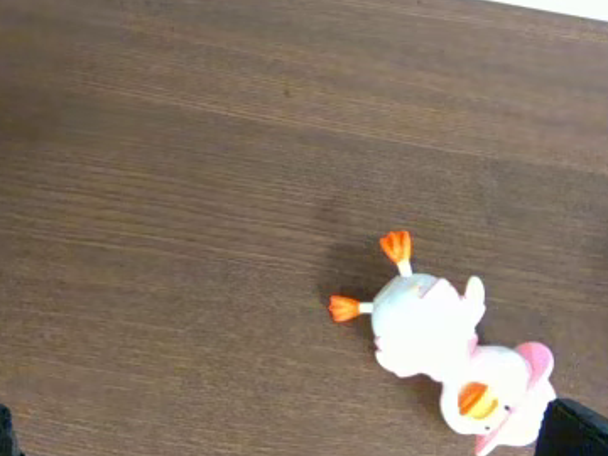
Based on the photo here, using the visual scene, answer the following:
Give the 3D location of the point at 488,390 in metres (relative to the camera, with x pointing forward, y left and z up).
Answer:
(0.272, -0.091, -0.081)

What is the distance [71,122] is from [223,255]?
13.9 cm

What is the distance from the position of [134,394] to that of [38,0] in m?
0.296

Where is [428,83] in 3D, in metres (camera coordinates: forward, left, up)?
(0.412, -0.092, 0.107)

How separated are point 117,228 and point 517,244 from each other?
260 mm

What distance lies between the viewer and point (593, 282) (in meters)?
0.365

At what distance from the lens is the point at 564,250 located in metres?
0.372

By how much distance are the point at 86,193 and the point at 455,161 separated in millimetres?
249

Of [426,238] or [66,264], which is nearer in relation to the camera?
[66,264]

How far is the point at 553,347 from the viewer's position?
0.344 m

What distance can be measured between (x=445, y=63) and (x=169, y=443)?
0.328 m

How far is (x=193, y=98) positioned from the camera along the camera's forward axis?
1.252 ft

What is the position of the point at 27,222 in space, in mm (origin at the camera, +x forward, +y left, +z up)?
(331, 171, 4)

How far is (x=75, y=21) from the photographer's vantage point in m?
0.395

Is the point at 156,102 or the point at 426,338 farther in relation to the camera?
the point at 156,102

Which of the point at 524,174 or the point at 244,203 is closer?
the point at 244,203

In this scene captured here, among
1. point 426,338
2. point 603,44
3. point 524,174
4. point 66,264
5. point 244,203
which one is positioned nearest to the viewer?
point 426,338

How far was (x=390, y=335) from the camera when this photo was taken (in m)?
0.298

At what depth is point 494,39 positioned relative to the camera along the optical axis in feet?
1.435

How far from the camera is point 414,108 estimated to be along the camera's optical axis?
0.402 m

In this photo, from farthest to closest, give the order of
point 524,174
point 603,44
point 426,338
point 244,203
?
1. point 603,44
2. point 524,174
3. point 244,203
4. point 426,338

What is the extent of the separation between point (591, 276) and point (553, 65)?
6.79 inches

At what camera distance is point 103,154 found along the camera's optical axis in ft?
1.167
